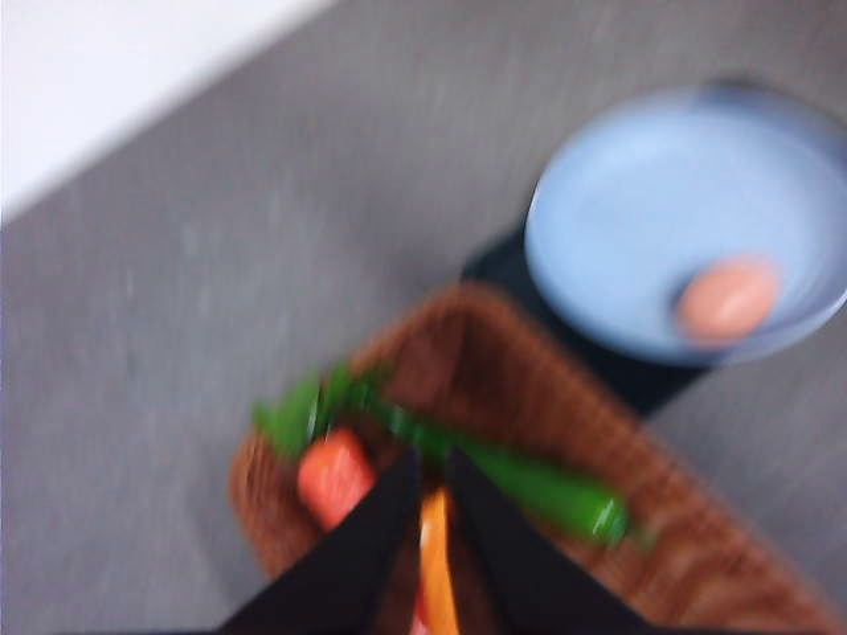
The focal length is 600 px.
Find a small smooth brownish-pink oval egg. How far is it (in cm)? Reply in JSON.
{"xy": [731, 298], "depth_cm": 34.9}
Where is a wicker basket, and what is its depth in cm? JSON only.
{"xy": [474, 367], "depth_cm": 38.5}
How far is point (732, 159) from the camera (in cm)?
42.1
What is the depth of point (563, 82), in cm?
50.0
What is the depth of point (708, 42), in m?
0.481
